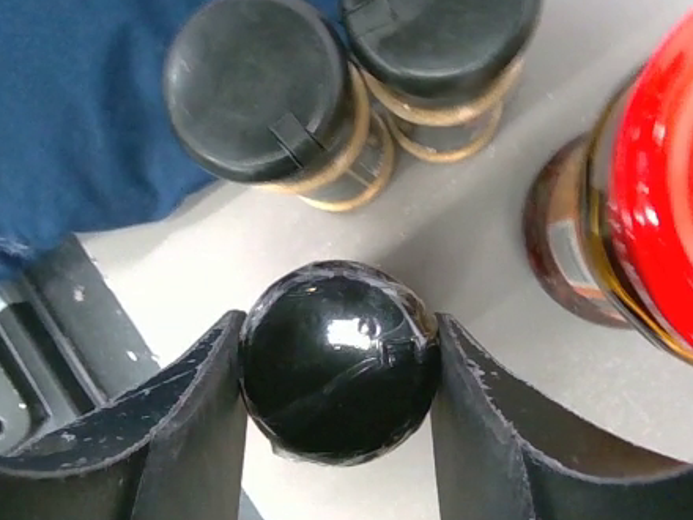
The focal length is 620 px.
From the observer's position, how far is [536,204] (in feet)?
0.64

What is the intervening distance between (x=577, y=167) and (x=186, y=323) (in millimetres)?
158

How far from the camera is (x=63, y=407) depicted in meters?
0.25

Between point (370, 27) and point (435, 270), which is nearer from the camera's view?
point (370, 27)

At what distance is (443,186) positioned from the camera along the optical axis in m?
0.22

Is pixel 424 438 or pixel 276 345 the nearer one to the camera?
pixel 424 438

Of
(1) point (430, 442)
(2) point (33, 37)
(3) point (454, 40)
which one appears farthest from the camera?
(2) point (33, 37)

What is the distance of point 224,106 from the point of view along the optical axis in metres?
0.13

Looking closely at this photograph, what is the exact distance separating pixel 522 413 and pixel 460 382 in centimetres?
2.0

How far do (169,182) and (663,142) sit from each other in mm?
173

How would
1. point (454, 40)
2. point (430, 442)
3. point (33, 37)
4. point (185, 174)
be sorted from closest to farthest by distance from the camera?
point (430, 442) < point (454, 40) < point (33, 37) < point (185, 174)

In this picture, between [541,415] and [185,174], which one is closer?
[541,415]

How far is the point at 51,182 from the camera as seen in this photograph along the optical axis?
203mm

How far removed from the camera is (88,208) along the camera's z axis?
0.696 ft

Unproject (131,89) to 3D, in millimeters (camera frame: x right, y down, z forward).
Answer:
(-71, -56, 203)

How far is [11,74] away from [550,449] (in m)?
0.19

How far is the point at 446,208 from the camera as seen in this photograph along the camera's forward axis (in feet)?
0.73

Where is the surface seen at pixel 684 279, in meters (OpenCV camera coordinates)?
(0.047, 0.003, 0.085)

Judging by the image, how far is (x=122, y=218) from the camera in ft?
0.73

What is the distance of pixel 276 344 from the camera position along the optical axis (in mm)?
120

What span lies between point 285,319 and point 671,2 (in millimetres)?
185

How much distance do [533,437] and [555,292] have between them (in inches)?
5.31

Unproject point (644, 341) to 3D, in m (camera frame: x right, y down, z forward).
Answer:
(0.104, 0.028, 0.212)
